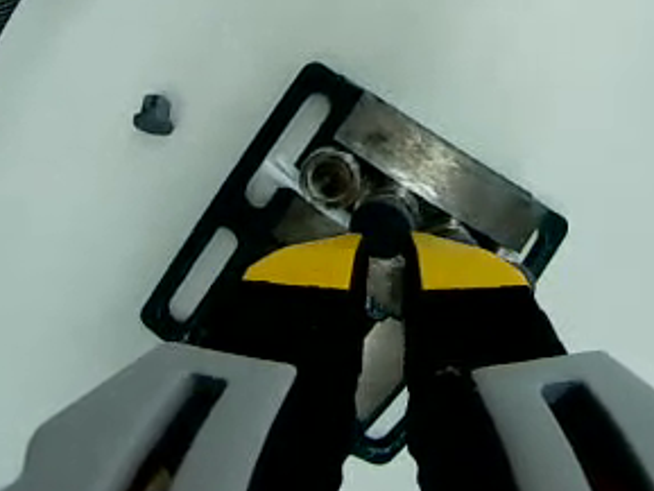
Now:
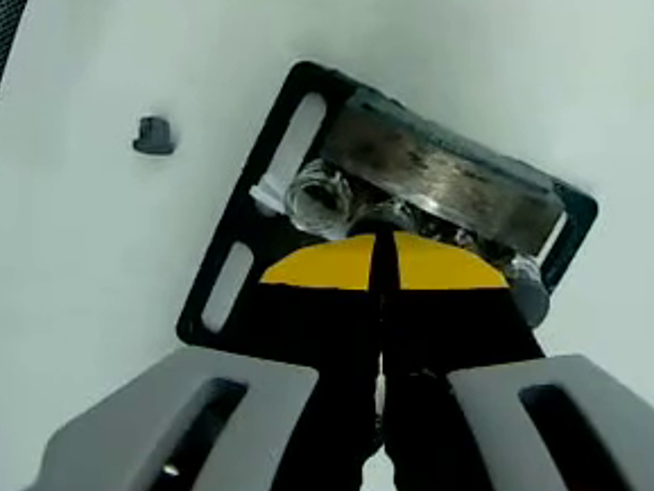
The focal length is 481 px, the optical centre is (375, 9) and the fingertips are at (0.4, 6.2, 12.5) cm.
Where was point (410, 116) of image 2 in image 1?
[411, 118]
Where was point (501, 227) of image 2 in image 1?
[491, 221]
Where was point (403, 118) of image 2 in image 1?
[409, 117]
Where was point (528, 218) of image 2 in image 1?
[515, 216]
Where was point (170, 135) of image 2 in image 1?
[171, 115]
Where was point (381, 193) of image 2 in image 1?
[386, 179]
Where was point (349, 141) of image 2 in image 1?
[364, 127]
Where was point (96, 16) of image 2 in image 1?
out of view
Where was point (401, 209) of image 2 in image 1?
[404, 196]
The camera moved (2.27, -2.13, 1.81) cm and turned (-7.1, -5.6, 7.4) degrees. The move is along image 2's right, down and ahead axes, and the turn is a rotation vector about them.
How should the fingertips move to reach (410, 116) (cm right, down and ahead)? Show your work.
In image 1: (411, 118)
Lens distortion: small
With the camera's turn undone = (411, 118) rotated by (7.1, 5.6, -7.4) degrees = (467, 49)
Disparity in y = 49 − 116 = -67 px
Pixels from centre = 49 − 9 = 40 px
Depth = (focal length × move down − pixels from centre × move ahead) / disparity = (481 × (-2.13) − 40 × 1.81) / (-67) = (-1024.53 − 72.4) / (-67) = -1096.93 / (-67) = 16.4 cm
Right of the camera = (x − centre x) × depth / focal length = (410 − 375) × 16.4 / 481 = 1.2 cm
Down from the camera = (y − centre y) × depth / focal length = (116 − 9) × 16.4 / 481 = 3.6 cm
From the fingertips = (right, down, depth) − fingertips = (1.2, 3.6, 16.4) − (0.4, 6.2, 12.5) = (0.8, -2.6, 3.9) cm
Would closing now pinch that exact spot? no
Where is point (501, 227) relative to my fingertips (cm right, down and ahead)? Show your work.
In image 1: (491, 221)
Lens distortion: large, but it mostly cancels out here
With the camera's turn undone = (491, 221) rotated by (7.1, 5.6, -7.4) degrees = (558, 139)
Disparity in y = 139 − 227 = -88 px
Pixels from centre = 139 − 9 = 130 px
Depth = (focal length × move down − pixels from centre × move ahead) / disparity = (481 × (-2.13) − 130 × 1.81) / (-88) = (-1024.53 − 235.3) / (-88) = -1259.83 / (-88) = 14.3 cm
Right of the camera ≈ 4.1 cm
Down from the camera ≈ 7.2 cm
From the fingertips = (right, down, depth) − fingertips = (4.1, 7.2, 14.3) − (0.4, 6.2, 12.5) = (3.7, 1.0, 1.8) cm
Would closing now pinch that exact spot? no
